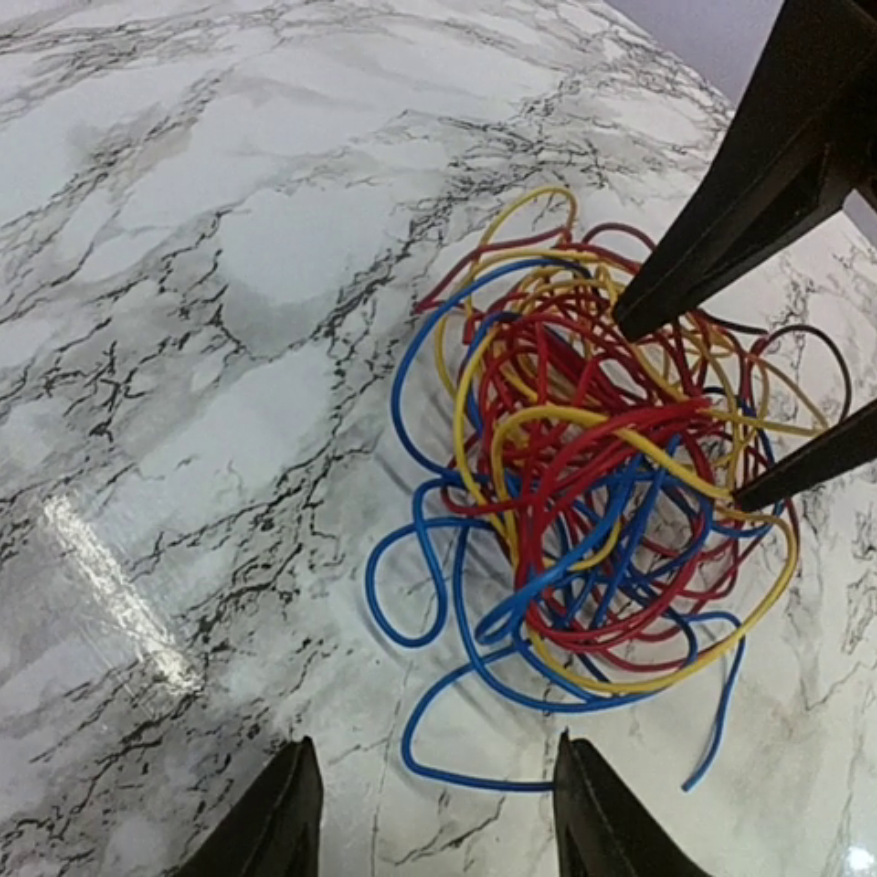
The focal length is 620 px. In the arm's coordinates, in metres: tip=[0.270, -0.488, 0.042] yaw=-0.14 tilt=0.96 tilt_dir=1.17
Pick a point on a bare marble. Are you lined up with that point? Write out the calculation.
Bare marble: pixel (141, 232)
Going straight down, the gripper lands at: (389, 767)
Error right in the image: about -0.076 m
Error up in the image: about 0.131 m
Image right, in the arm's axes = (cos(yaw), sin(yaw)) = (cos(-0.14), sin(-0.14)) = (0.990, -0.140)
Image up, in the arm's axes = (-sin(yaw), cos(yaw)) = (0.140, 0.990)
Move = error right * image right + error up * image up = -0.076 * (0.990, -0.140) + 0.131 * (0.140, 0.990) = (-0.057, 0.140) m
New position = tip + move = (0.270, -0.488) + (-0.057, 0.140) = (0.213, -0.348) m
Length of the move = sqrt((-0.057)^2 + 0.140^2) = 0.151 m
Lined up (within 0.02 m)? 0.151 >= 0.02, so no
